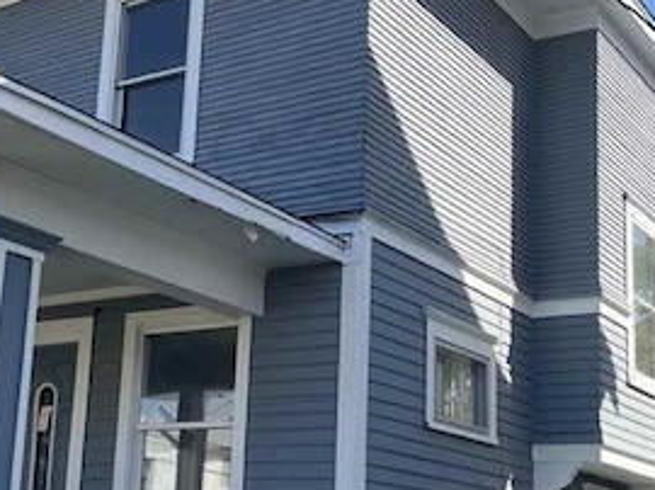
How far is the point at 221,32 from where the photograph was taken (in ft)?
28.3

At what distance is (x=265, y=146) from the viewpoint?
8.19 meters

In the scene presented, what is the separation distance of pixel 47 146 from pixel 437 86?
12.8ft

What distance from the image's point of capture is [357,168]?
25.5 ft

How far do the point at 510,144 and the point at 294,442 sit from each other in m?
3.63

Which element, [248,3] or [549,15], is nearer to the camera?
[248,3]

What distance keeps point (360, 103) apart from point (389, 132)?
13.6 inches

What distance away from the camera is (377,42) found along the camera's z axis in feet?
26.4

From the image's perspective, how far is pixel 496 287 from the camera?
30.1ft

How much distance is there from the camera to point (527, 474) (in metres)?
9.32

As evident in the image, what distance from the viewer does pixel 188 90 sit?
8699 mm

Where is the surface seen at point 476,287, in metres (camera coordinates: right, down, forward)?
(1.13, 0.33, 8.91)

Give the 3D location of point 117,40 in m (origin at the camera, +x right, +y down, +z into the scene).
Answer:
(-1.65, -1.60, 9.13)

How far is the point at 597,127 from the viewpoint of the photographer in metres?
9.96

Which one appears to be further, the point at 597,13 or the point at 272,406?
the point at 597,13

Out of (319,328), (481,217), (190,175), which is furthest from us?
(481,217)

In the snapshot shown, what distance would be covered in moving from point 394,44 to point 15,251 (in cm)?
349

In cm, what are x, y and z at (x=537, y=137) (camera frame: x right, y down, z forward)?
(181, -93, 1020)

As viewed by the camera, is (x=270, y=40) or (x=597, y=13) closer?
(x=270, y=40)

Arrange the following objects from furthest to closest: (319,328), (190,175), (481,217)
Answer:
(481,217)
(319,328)
(190,175)

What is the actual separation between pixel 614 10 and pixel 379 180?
3487 mm

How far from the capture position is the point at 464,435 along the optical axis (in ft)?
27.7

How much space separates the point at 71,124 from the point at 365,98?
279 centimetres
